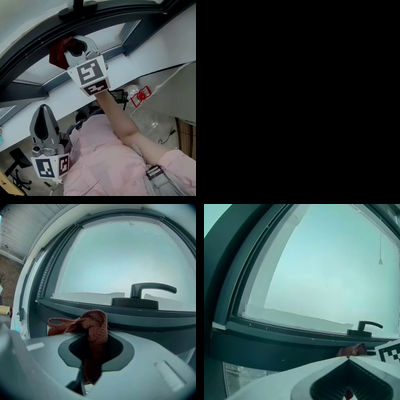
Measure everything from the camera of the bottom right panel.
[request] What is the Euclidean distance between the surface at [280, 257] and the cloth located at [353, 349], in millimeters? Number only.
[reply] 351
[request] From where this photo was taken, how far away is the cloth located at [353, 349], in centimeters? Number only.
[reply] 22.1
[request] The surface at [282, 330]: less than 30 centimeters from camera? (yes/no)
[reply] yes
